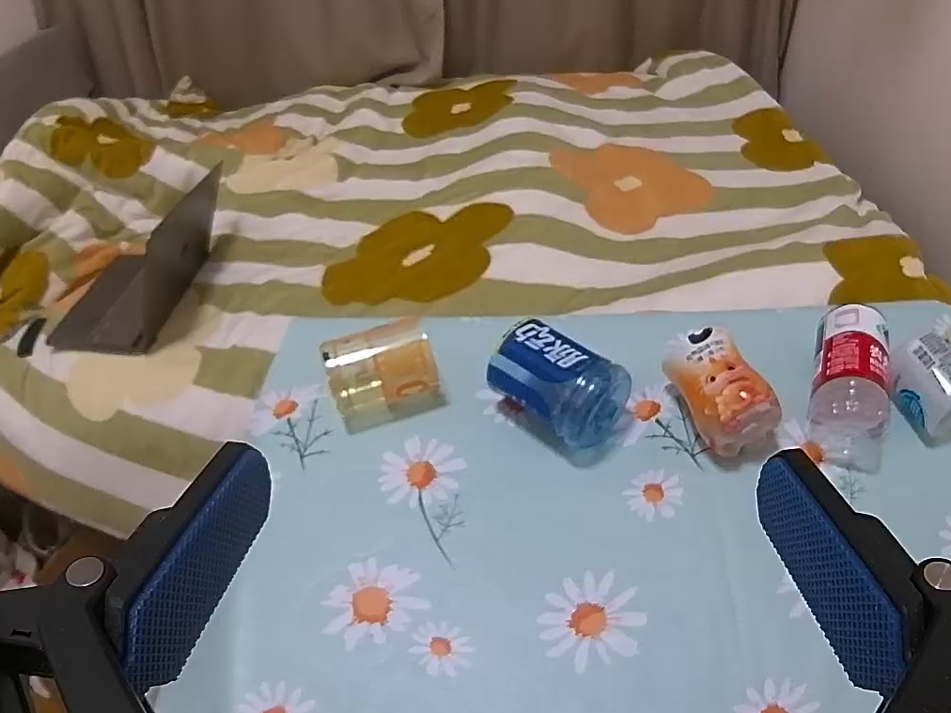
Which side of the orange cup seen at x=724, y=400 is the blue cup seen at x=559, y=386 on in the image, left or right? Left.
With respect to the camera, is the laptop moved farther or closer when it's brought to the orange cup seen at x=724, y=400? Closer.
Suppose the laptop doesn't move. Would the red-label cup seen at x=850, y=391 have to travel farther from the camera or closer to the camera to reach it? Farther.
